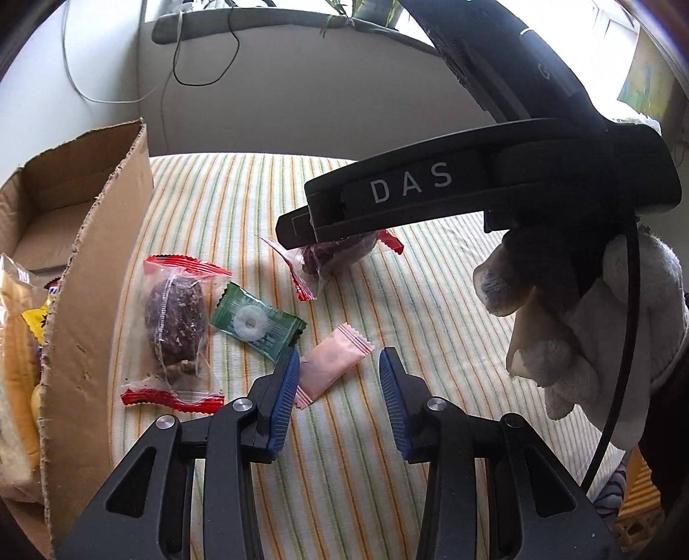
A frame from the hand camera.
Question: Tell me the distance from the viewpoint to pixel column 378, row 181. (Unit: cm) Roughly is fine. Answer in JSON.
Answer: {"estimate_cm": 6}

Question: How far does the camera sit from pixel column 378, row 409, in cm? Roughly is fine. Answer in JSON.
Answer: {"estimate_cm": 12}

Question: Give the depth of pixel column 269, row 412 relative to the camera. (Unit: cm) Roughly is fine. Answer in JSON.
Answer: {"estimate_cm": 7}

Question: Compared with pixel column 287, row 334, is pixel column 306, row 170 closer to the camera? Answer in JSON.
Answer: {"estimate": false}

